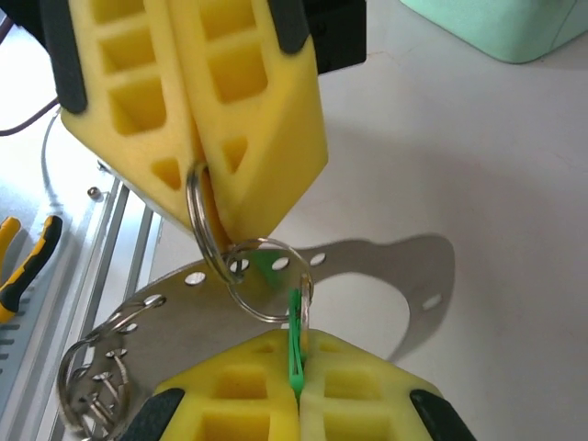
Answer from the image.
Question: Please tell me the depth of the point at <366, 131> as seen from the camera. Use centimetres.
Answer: Roughly 36.9 cm.

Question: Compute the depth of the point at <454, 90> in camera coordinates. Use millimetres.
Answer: Roughly 390 mm.

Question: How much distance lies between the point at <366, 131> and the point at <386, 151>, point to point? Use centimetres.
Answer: Roughly 3.2 cm.

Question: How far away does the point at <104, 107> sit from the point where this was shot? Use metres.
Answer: Roughly 0.068 m.

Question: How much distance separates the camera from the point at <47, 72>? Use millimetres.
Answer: Roughly 466 mm.

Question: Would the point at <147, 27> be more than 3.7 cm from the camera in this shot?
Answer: Yes.

